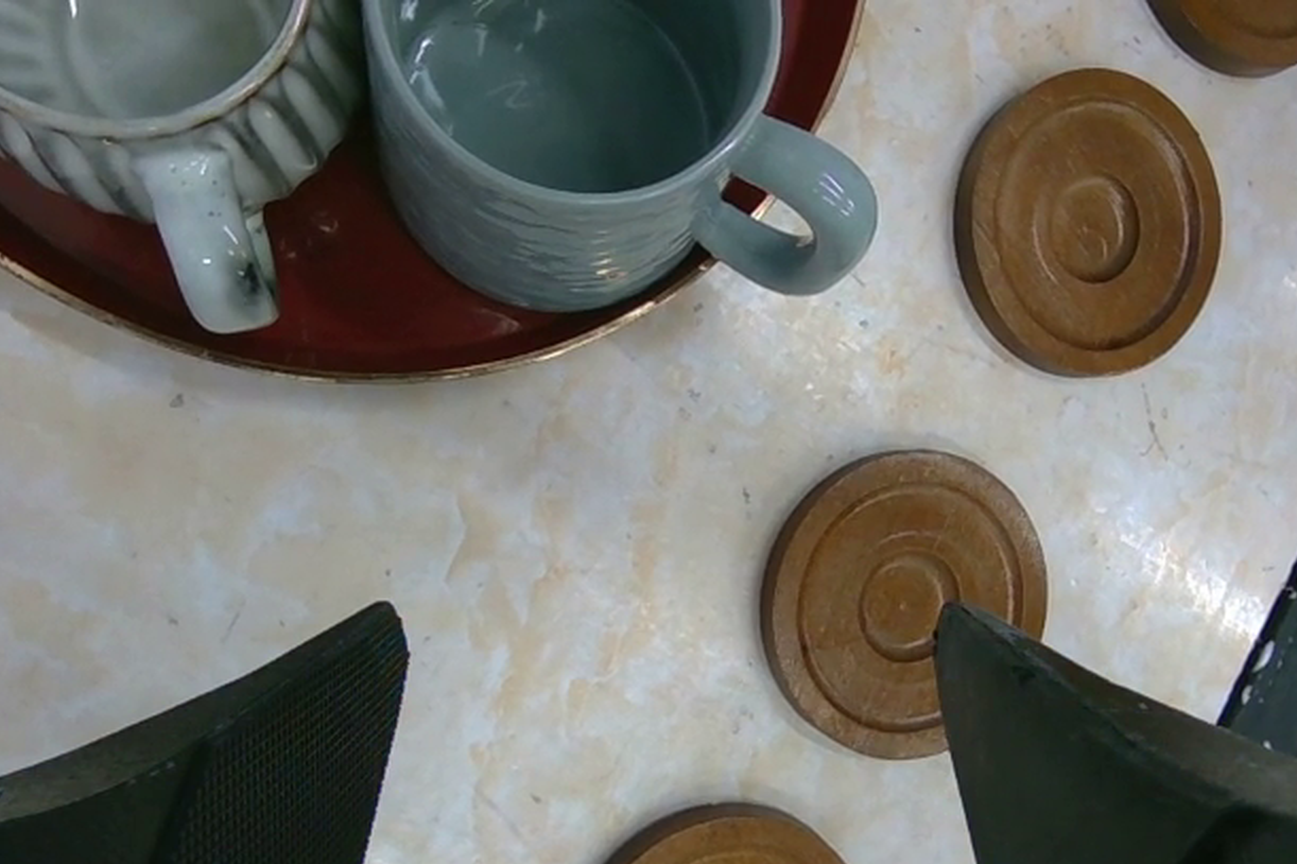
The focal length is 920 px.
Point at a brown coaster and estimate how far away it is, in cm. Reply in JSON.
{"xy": [907, 540], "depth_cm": 32.2}
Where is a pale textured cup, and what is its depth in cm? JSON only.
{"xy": [94, 68], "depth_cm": 24.3}
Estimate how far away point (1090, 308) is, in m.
0.335
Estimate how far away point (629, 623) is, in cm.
30.5
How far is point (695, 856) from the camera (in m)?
0.305
